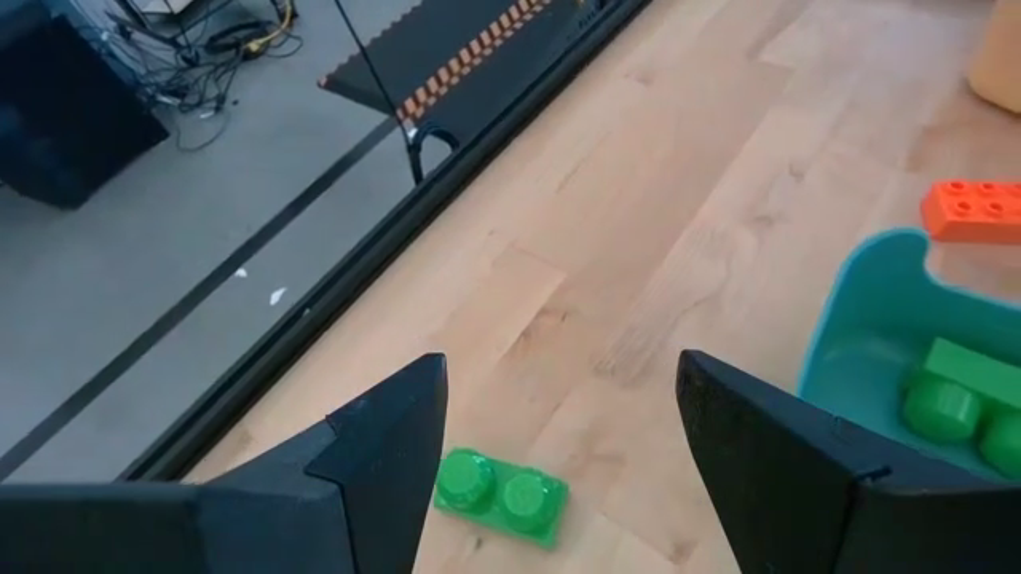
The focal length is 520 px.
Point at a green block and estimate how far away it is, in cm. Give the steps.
Pixel: (498, 495)
Edge pixels: (489, 527), (512, 462)
Span in pixels = √((512 − 489)² + (527 − 462)²) = 69 px
True span ≈ 3.2 cm
Depth = focal length × true span ÷ span in pixels = 520 × 3.2 ÷ 69 = 24.1 cm
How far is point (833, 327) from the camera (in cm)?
26.5
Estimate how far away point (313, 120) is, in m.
1.885
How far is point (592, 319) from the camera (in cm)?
31.9
